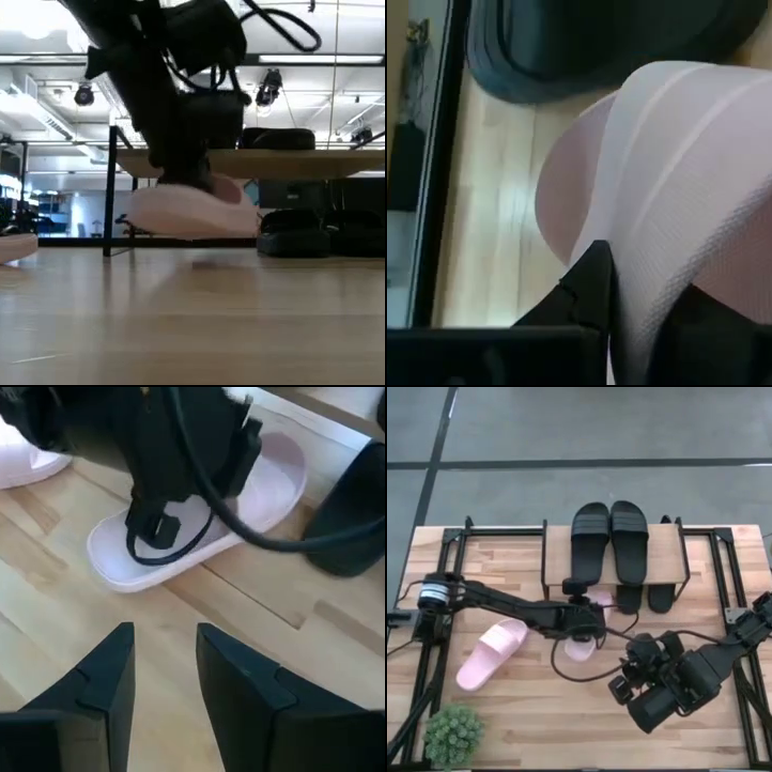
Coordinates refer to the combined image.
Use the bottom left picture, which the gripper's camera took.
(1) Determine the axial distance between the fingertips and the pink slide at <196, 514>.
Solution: 232 millimeters
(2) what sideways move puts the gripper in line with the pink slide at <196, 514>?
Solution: 41 millimeters to the right
